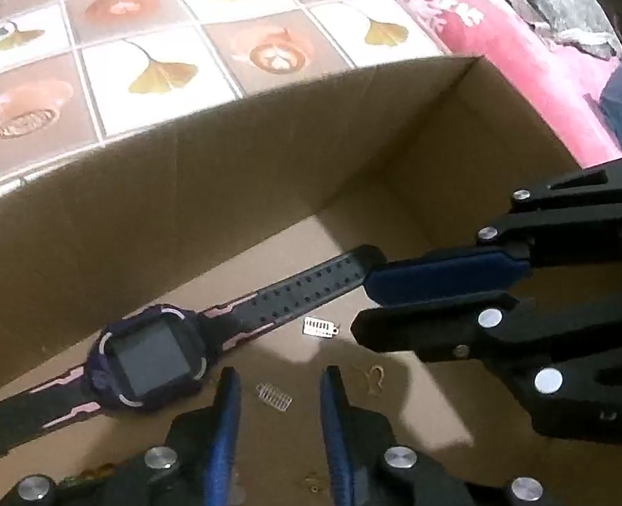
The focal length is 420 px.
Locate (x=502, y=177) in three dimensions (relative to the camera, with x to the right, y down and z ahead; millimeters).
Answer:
(98, -39, 196)

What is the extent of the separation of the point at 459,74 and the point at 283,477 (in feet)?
0.668

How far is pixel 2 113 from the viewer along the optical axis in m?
0.201

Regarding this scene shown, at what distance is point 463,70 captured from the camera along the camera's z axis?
17.7 centimetres

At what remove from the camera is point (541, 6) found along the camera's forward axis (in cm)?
43.1

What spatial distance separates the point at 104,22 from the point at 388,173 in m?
0.244

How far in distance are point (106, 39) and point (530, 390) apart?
1.059 feet

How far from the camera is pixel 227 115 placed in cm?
11.0

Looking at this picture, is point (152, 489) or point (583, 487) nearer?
point (152, 489)

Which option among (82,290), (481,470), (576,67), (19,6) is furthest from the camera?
(576,67)

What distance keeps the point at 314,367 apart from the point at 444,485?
0.132 meters

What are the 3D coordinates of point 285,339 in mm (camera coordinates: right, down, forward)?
(-12, 41, 198)

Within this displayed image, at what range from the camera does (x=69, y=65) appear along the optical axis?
0.233m

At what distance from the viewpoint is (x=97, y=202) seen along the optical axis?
101mm

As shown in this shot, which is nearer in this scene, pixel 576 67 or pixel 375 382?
pixel 375 382

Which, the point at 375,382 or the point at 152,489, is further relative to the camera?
the point at 375,382

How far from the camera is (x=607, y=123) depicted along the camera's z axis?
417 mm

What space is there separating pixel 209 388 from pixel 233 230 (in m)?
0.071

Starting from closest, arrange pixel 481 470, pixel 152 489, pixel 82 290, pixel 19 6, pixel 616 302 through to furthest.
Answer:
pixel 152 489
pixel 616 302
pixel 82 290
pixel 481 470
pixel 19 6

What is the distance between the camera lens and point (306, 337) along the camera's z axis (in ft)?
0.663

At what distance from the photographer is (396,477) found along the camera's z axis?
7.1 cm

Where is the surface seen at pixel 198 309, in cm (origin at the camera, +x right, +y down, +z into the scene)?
(-5.2, 2.6, 18.8)

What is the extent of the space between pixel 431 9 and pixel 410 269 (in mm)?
386
